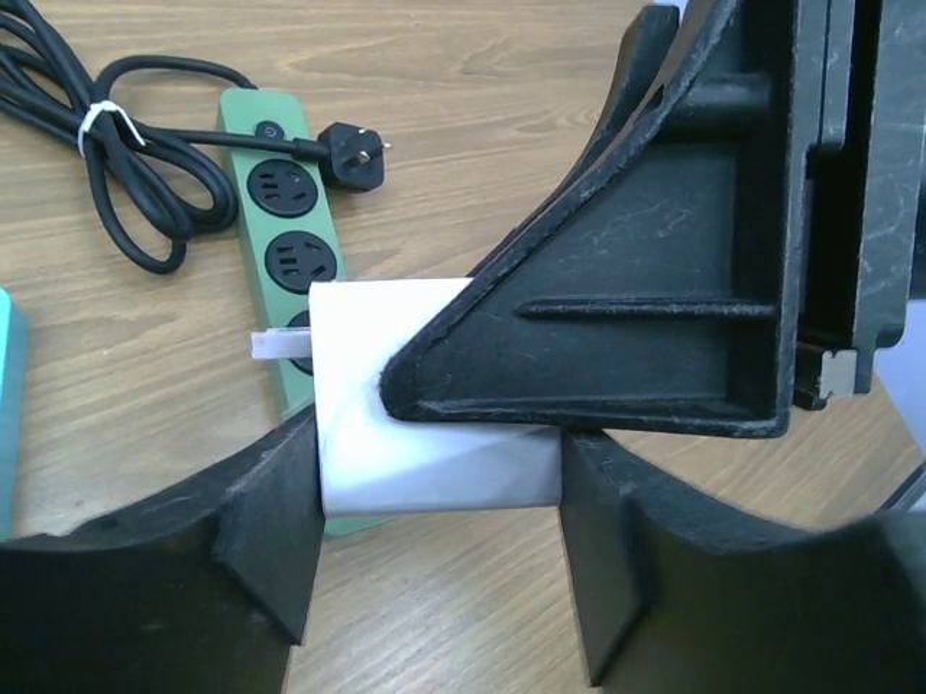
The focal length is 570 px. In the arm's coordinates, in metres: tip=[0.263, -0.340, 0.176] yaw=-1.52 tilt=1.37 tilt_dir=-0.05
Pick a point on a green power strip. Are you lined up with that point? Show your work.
Green power strip: pixel (291, 249)
Spot straight below the gripper: (444, 416)
Gap right in the image ≈ -0.035 m
Gap up in the image ≈ 0.127 m
Image right, in the arm's axes = (cos(yaw), sin(yaw)) = (cos(-1.52), sin(-1.52)) = (0.051, -0.999)
Image up, in the arm's axes = (-sin(yaw), cos(yaw)) = (0.999, 0.051)
Move = gap right · image right + gap up · image up = -0.035 · (0.051, -0.999) + 0.127 · (0.999, 0.051) = (0.125, 0.041) m
Target = tip + move = (0.263, -0.340) + (0.125, 0.041) = (0.388, -0.299) m
Distance to move = √(0.125² + 0.041²) = 0.132 m
Lined up (within 0.02 m)? 0.132 ≥ 0.02, so no
